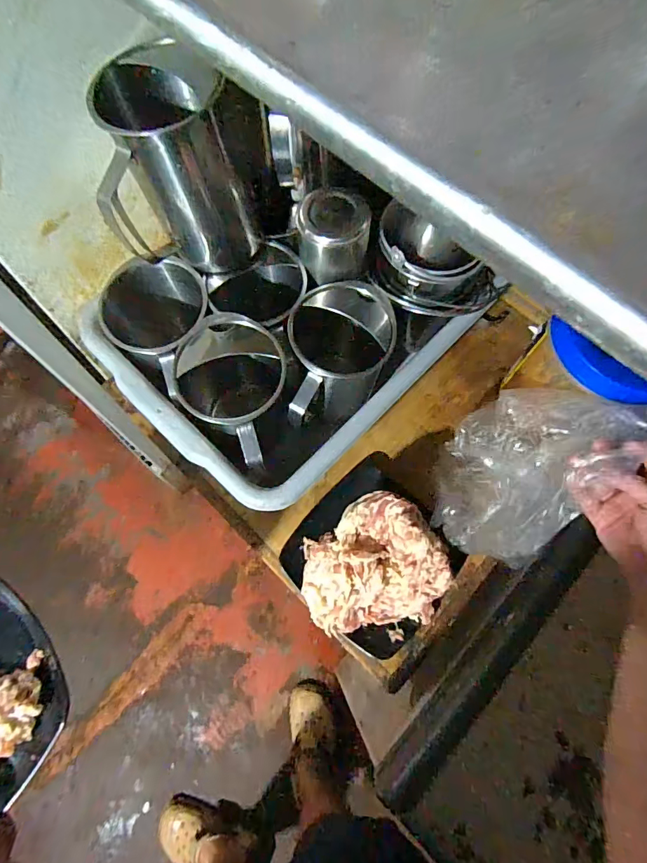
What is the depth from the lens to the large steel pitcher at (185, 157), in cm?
46.1
